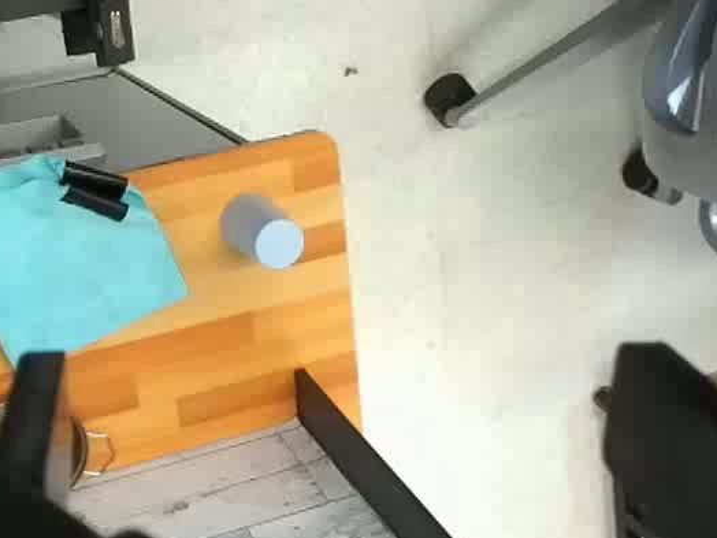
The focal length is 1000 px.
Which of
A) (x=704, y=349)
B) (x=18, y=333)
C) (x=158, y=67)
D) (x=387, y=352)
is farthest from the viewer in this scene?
(x=704, y=349)

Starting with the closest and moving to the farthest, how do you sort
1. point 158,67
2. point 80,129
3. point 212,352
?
point 212,352, point 80,129, point 158,67

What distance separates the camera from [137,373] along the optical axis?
77.1cm

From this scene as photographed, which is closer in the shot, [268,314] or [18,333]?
[18,333]

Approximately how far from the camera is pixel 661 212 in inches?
72.13

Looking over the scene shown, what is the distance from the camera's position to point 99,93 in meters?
1.098

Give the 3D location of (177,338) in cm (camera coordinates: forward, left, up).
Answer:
(77.6, 14.2, -5.5)

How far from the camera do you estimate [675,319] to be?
1927 mm

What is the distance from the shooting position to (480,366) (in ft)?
5.863

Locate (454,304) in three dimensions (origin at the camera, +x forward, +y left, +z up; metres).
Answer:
(1.722, -0.154, -0.059)

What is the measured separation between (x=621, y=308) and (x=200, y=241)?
1.253 metres

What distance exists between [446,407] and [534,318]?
0.698 feet

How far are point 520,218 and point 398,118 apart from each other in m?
0.293

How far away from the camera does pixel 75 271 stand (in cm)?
70.9

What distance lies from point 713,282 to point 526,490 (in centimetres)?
49.8

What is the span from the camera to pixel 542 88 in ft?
4.976

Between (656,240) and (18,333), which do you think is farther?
(656,240)

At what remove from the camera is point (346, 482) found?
76.6cm

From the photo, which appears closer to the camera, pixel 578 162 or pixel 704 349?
pixel 578 162

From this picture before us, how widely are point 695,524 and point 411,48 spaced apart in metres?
1.436

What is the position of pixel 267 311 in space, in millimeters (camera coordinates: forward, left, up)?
(802, 73, -34)

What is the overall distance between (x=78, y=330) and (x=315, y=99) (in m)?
0.840

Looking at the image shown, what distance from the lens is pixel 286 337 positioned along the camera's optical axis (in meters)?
0.816
